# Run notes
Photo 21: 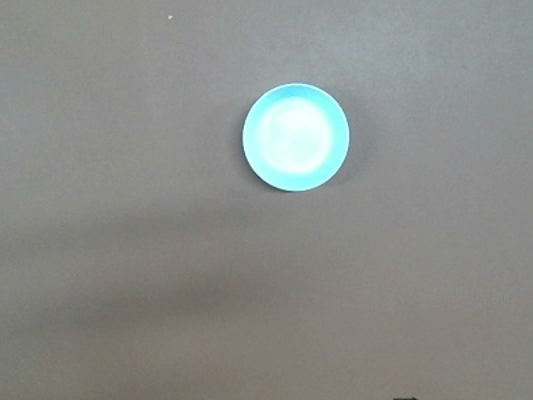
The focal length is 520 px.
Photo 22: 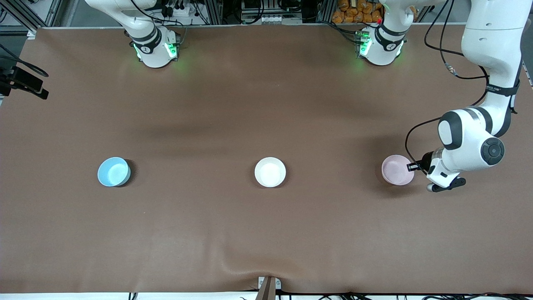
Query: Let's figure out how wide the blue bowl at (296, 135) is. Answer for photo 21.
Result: around 4.9 inches
